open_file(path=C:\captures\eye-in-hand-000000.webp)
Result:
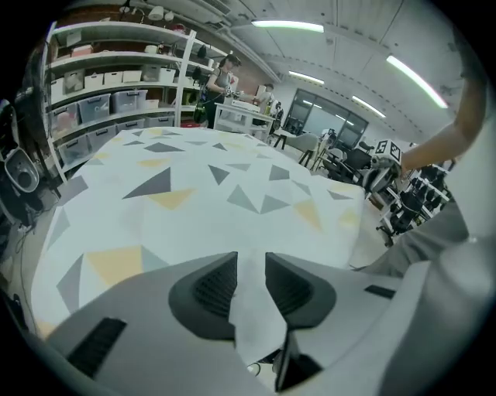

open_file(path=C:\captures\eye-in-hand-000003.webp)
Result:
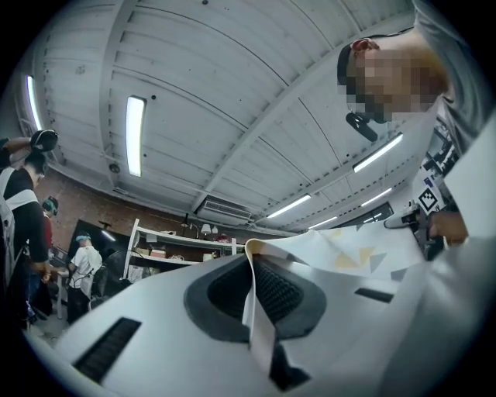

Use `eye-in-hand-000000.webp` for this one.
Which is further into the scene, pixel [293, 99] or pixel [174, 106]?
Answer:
I'd go with pixel [293, 99].
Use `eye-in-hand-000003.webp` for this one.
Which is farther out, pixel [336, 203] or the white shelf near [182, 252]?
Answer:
Looks like pixel [336, 203].
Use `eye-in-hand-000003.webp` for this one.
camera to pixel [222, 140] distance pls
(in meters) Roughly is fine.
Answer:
I'd say 1.5 m.
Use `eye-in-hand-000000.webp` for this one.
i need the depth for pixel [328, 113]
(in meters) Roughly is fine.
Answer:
3.9 m.
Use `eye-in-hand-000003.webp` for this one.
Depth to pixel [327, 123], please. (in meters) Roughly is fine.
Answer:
I'd say 1.4 m.
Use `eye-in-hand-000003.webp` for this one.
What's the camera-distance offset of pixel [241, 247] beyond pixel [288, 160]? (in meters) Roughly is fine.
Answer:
The gap is 0.7 m.
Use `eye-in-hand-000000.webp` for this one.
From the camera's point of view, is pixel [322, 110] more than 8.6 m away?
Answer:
no
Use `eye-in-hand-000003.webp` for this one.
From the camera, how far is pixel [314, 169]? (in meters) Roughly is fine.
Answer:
2.2 m or so.
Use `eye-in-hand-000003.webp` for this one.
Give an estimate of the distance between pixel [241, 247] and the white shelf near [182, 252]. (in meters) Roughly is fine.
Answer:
Close to 1.4 m.
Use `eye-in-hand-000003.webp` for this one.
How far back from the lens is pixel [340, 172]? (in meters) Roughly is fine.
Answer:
Around 2.1 m.
